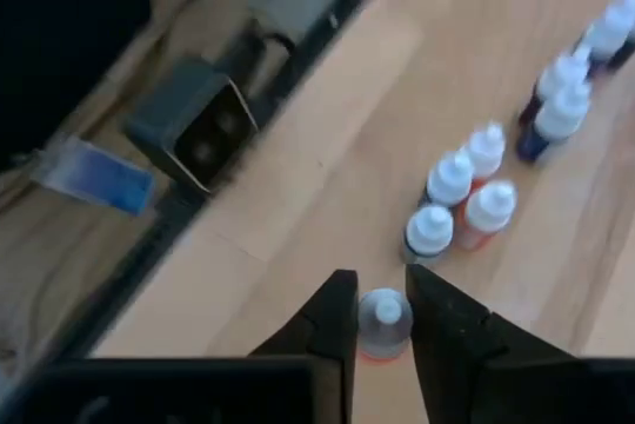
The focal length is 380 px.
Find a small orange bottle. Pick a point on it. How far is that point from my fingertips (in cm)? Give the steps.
Where the fingertips would meet: at (380, 278), depth ≈ 10.9 cm
Small orange bottle: at (380, 324), depth ≈ 9.3 cm
Ahead = object depth − fingertip depth = 9.3 − 10.9 = -1.6 cm
Right of the fingertips ≈ -0.2 cm
Down from the fingertips ≈ 0.8 cm
Straight-line distance = √(ahead² + right² + down²) = √((-1.6)² + (-0.2)² + 0.8²) = 1.8 cm
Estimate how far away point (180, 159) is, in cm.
15.7
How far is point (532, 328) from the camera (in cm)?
16.5
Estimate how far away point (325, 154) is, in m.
0.200
